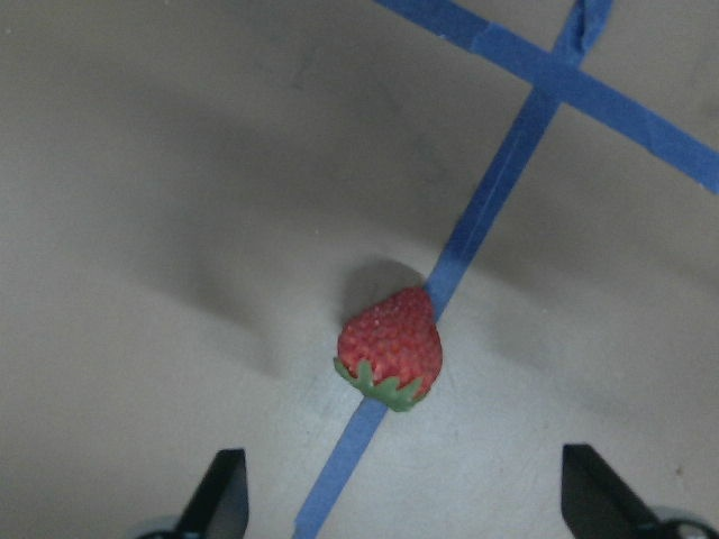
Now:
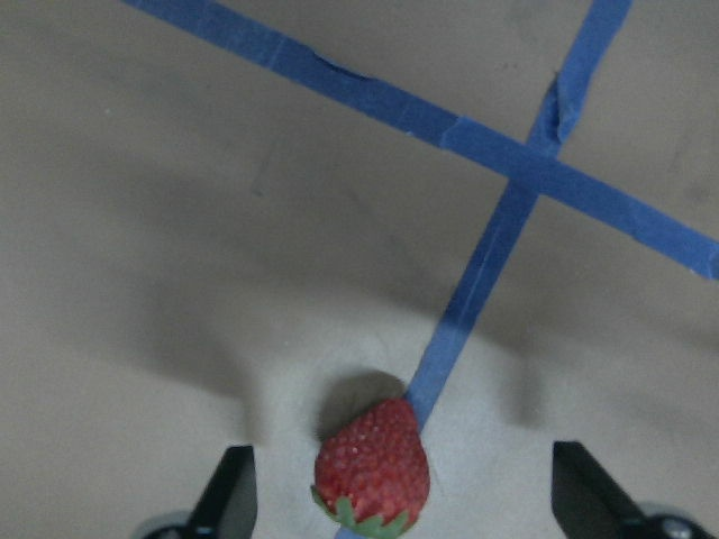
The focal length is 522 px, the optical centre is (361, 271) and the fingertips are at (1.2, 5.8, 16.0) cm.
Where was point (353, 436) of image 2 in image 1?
[375, 313]
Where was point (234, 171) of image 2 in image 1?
[277, 65]
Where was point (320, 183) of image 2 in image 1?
[357, 80]
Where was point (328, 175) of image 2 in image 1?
[365, 73]
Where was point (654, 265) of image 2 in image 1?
[666, 179]
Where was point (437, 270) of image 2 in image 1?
[460, 170]
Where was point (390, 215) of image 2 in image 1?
[419, 114]
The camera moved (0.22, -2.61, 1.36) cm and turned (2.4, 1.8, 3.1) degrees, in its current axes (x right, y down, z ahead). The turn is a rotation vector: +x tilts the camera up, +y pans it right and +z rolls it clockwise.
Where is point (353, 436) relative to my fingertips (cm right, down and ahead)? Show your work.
In image 1: (375, 313)
Lens distortion: small
With the camera's turn undone = (375, 313) rotated by (-2.4, -1.8, -3.1) degrees = (361, 335)
Disparity in y = 335 − 436 = -101 px
Pixels from centre = 335 − 271 = 64 px
Depth = (focal length × move down − pixels from centre × move ahead) / disparity = (522 × (-2.61) − 64 × 1.36) / (-101) = (-1362.42 − 87.04) / (-101) = -1449.46 / (-101) = 14.4 cm
Right of the camera = (x − centre x) × depth / focal length = (353 − 361) × 14.4 / 522 = -0.2 cm
Down from the camera = (y − centre y) × depth / focal length = (436 − 271) × 14.4 / 522 = 4.6 cm
From the fingertips = (right, down, depth) − fingertips = (-0.2, 4.6, 14.4) − (1.2, 5.8, 16.0) = (-1.4, -1.2, -1.6) cm
If I closed now, would that point be between the fingertips? maybe
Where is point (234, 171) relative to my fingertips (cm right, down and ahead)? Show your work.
In image 1: (277, 65)
Lens distortion: small
With the camera's turn undone = (277, 65) rotated by (-2.4, -1.8, -3.1) degrees = (251, 94)
Disparity in y = 94 − 171 = -77 px
Pixels from centre = 94 − 271 = -177 px
Depth = (focal length × move down − pixels from centre × move ahead) / disparity = (522 × (-2.61) − (-177) × 1.36) / (-77) = (-1362.42 − (-240.72)) / (-77) = -1121.7 / (-77) = 14.6 cm
Right of the camera = (x − centre x) × depth / focal length = (234 − 361) × 14.6 / 522 = -3.6 cm
Down from the camera = (y − centre y) × depth / focal length = (171 − 271) × 14.6 / 522 = -2.8 cm
From the fingertips = (right, down, depth) − fingertips = (-3.6, -2.8, 14.6) − (1.2, 5.8, 16.0) = (-4.8, -8.6, -1.4) cm
If I closed now, would that point be between the fingertips? no
